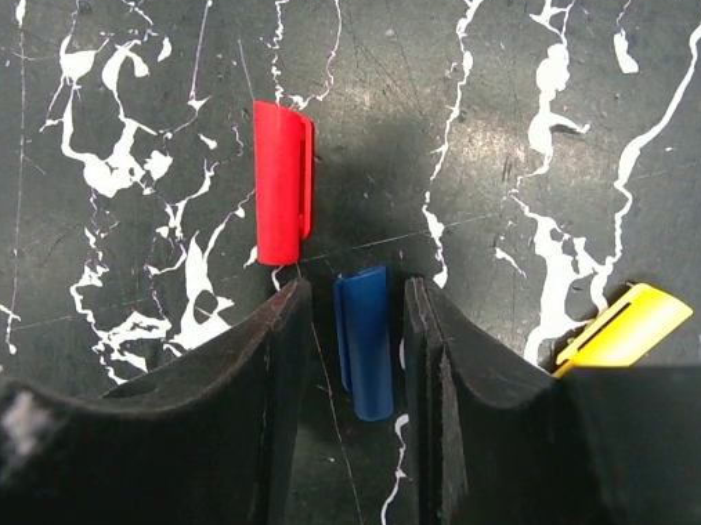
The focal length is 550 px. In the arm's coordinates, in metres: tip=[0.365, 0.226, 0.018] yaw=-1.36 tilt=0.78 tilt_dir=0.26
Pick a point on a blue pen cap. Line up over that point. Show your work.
Blue pen cap: pixel (360, 294)
Going straight down, the gripper lands at: (357, 288)
Gap right in the image ≈ 0.002 m
Gap up in the image ≈ -0.001 m
Image right, in the arm's axes = (cos(yaw), sin(yaw)) = (cos(-1.36), sin(-1.36)) = (0.209, -0.978)
Image up, in the arm's axes = (-sin(yaw), cos(yaw)) = (0.978, 0.209)
Move = gap right × image right + gap up × image up = 0.002 × (0.209, -0.978) + (-0.001) × (0.978, 0.209) = (-0.001, -0.002) m
New position = tip + move = (0.365, 0.226) + (-0.001, -0.002) = (0.364, 0.224) m
Distance to move = √((-0.001)² + (-0.002)²) = 0.002 m
Lined up already (within 0.02 m)? 0.002 < 0.02, so yes
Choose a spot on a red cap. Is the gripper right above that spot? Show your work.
Red cap: pixel (282, 131)
Going straight down, the gripper lands at: (357, 288)
Gap right in the image ≈ -0.018 m
Gap up in the image ≈ 0.042 m
Image right, in the arm's axes = (cos(yaw), sin(yaw)) = (cos(-1.36), sin(-1.36)) = (0.209, -0.978)
Image up, in the arm's axes = (-sin(yaw), cos(yaw)) = (0.978, 0.209)
Move = gap right × image right + gap up × image up = -0.018 × (0.209, -0.978) + 0.042 × (0.978, 0.209) = (0.037, 0.026) m
New position = tip + move = (0.365, 0.226) + (0.037, 0.026) = (0.402, 0.252) m
Distance to move = √(0.037² + 0.026²) = 0.045 m
Lined up (within 0.02 m)? 0.045 ≥ 0.02, so no
